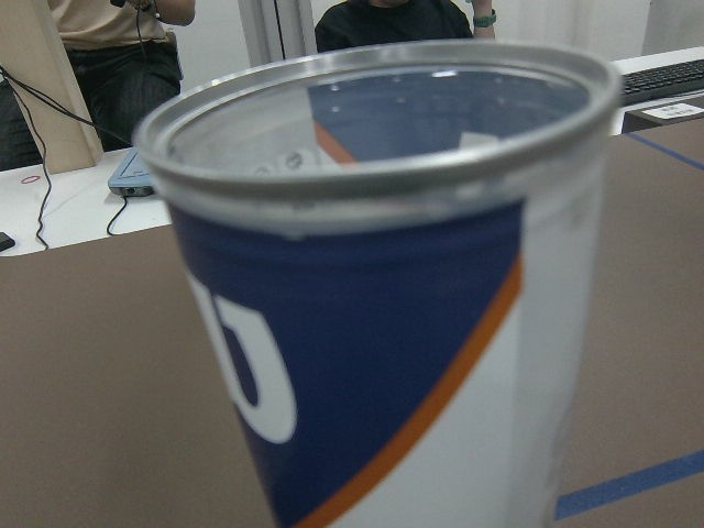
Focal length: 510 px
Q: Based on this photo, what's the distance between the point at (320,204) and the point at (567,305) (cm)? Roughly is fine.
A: Just about 8 cm.
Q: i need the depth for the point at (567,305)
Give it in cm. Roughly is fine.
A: Somewhere near 12 cm.
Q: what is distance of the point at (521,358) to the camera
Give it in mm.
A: About 92 mm.
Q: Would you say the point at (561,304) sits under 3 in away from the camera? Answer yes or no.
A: no
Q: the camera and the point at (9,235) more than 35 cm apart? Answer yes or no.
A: yes
